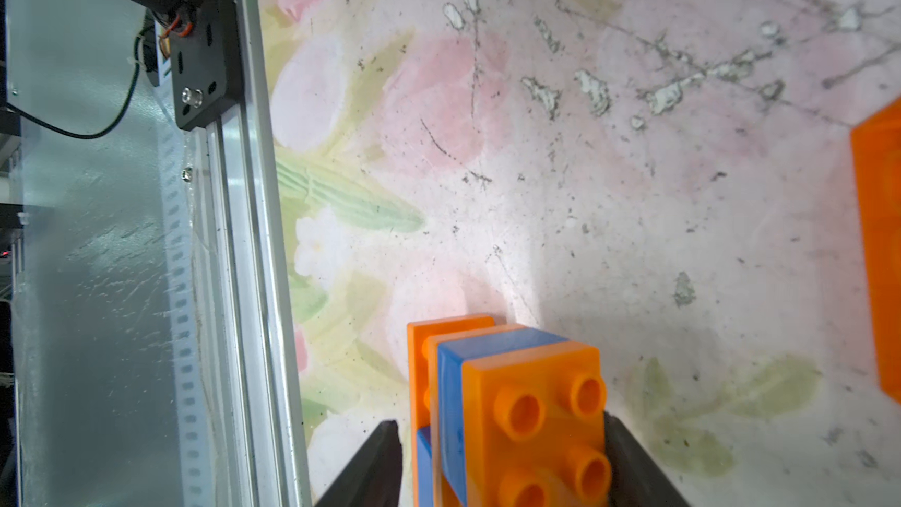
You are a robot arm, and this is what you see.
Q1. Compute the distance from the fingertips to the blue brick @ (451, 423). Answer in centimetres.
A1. approx 1.8 cm

